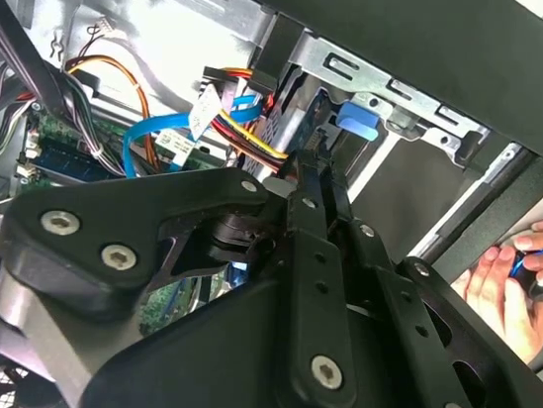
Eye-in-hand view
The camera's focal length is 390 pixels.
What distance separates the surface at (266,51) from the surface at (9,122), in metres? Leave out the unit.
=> 0.261
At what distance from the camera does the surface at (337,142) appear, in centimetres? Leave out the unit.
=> 16.4
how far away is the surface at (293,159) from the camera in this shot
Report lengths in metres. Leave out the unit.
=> 0.154
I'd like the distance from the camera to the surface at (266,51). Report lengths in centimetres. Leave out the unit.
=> 12.6
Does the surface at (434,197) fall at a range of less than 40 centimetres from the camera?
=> Yes
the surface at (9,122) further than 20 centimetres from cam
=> Yes
